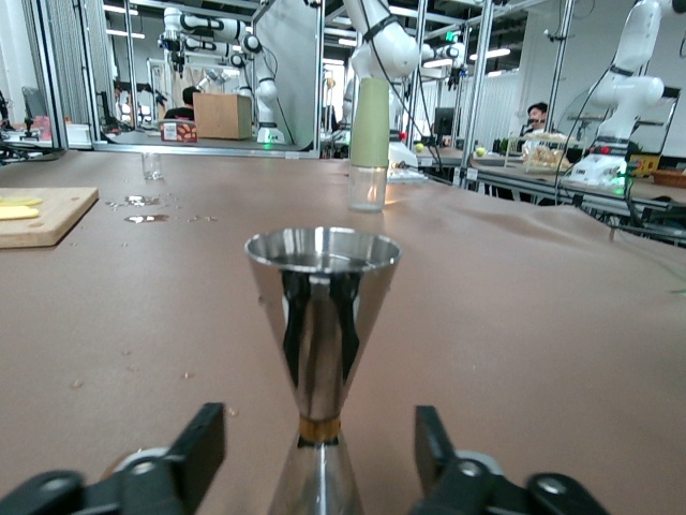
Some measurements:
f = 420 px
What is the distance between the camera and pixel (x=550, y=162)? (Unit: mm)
1998 mm
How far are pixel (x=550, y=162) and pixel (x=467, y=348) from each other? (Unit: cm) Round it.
199 cm
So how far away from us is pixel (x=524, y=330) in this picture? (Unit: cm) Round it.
34 cm
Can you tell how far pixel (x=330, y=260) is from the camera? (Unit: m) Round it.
0.19 m
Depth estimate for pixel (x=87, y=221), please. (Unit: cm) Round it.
59 cm
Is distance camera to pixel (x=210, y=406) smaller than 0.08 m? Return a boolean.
false
